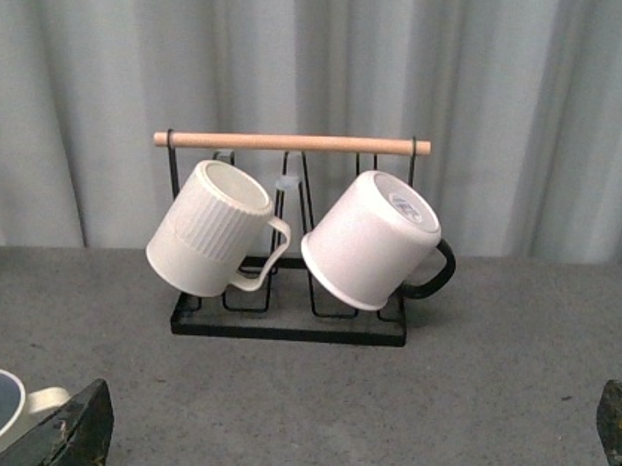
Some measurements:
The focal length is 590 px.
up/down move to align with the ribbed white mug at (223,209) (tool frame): down by 13 cm
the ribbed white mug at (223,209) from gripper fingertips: 39 cm
